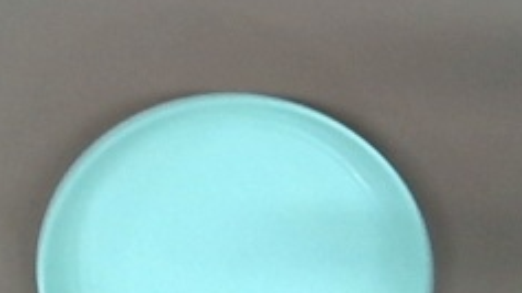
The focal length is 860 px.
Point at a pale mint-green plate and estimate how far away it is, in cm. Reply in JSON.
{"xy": [236, 276], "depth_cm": 45.4}
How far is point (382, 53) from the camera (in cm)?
41.8
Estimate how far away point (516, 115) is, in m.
0.43
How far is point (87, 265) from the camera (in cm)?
44.7
